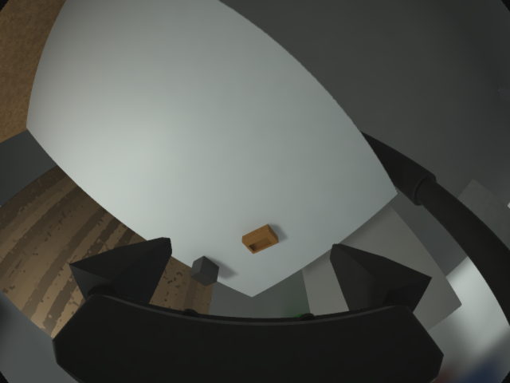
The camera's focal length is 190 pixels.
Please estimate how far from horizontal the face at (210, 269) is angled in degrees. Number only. 90
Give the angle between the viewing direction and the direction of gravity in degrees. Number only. 30
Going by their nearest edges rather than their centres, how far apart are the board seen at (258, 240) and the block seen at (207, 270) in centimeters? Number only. 11.6
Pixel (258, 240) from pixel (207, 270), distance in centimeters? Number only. 15.2
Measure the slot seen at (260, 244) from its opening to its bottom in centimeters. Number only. 1.1
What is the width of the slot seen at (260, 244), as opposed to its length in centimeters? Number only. 2.2
